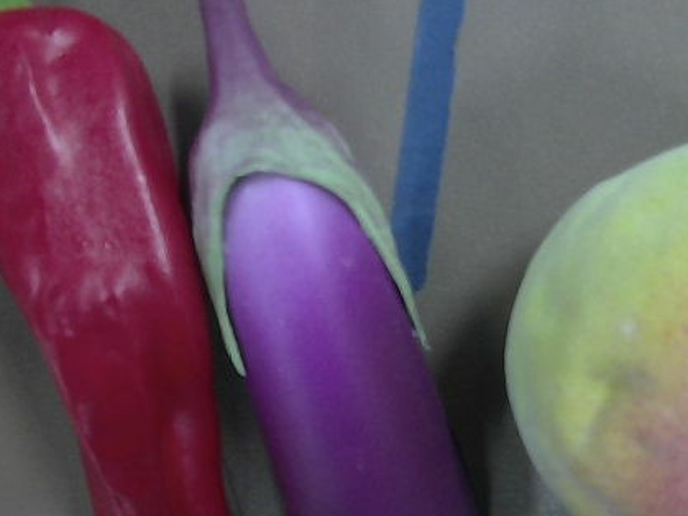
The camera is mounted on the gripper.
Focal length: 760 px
spatial distance the point at (380, 10) to the purple eggplant at (363, 439):
9.3cm
the purple eggplant at (363, 439) distance to camera:
13.3cm
depth of the red chili pepper at (100, 340):
13.8cm
the point at (619, 15) depth:
16.9cm
the point at (380, 10) depth estimate:
16.9cm
the point at (385, 434) distance from viewpoint:
13.4cm
